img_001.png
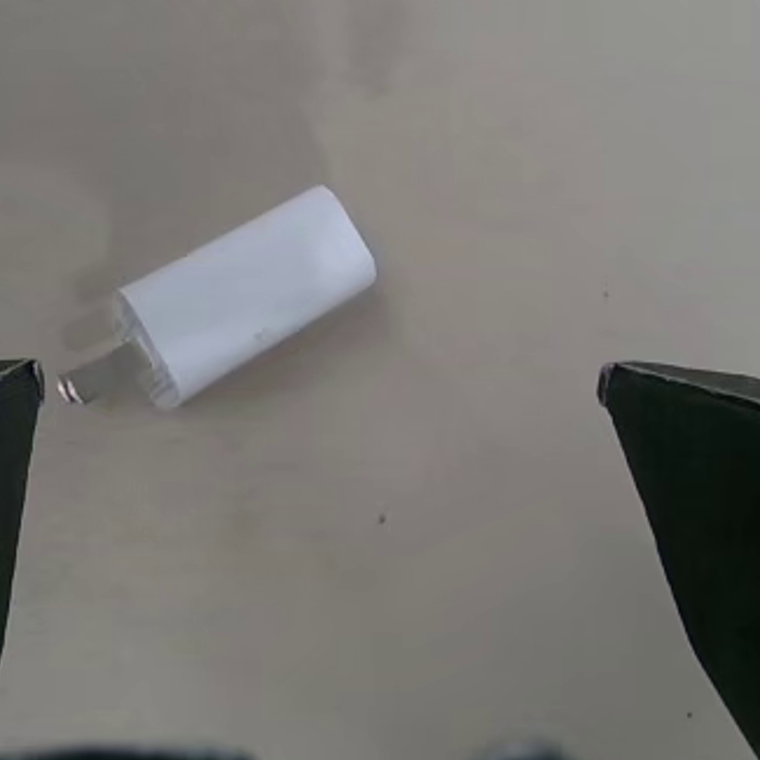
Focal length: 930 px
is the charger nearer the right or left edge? left
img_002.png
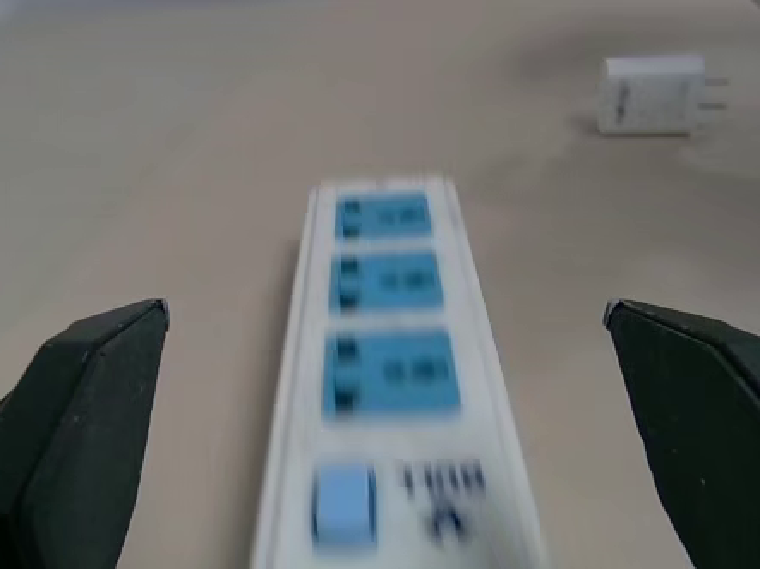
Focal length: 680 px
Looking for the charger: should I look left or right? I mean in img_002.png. right
